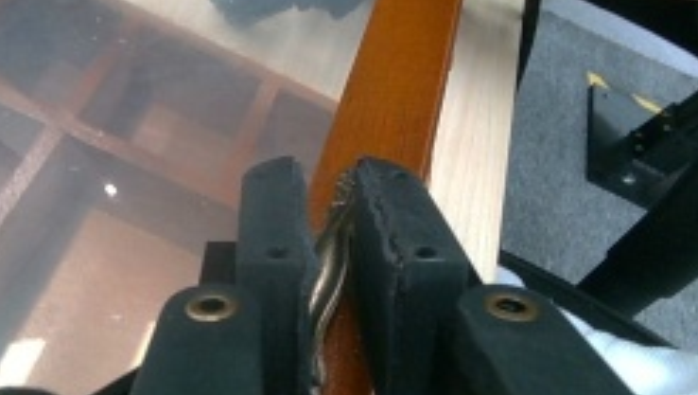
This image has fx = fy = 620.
Input: Which is the more faraway one, the spot at x=336, y=9 or the spot at x=588, y=260?
Output: The spot at x=588, y=260.
Input: How far away from the viewer does the spot at x=429, y=274 sit? A rough figure will do.
Output: About 8cm.
Input: What distance separates the spot at x=685, y=359 from the camera? A rough figure will do.
Output: About 42cm.
Input: Please tell me the depth of the spot at x=469, y=225 as seen from the camera. A rough figure will do.
Output: About 34cm.
Input: Is the spot at x=225, y=365 further back in the scene than the spot at x=588, y=103? Return a boolean.
Output: False
Input: How far apart are the spot at x=588, y=103 and the spot at x=429, y=274 in real space, point to point? A rough figure will do.
Output: About 180cm.
